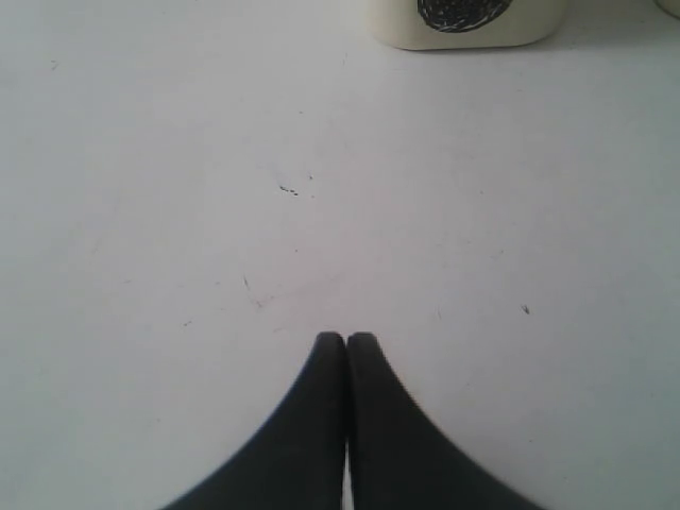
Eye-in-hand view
Guess how far the spot at pixel column 262, row 439 is from the lens.
Options: 7.5 cm | 15.3 cm

7.5 cm

Tell which is farther away: the spot at pixel column 288, row 44 or the spot at pixel column 249, row 428.
Options: the spot at pixel column 288, row 44 | the spot at pixel column 249, row 428

the spot at pixel column 288, row 44

In three-dimensional space, how far apart are the spot at pixel column 167, row 64 and the spot at pixel column 148, row 180?
Options: 14.5 cm | 6.2 cm | 4.1 cm | 9.5 cm

14.5 cm

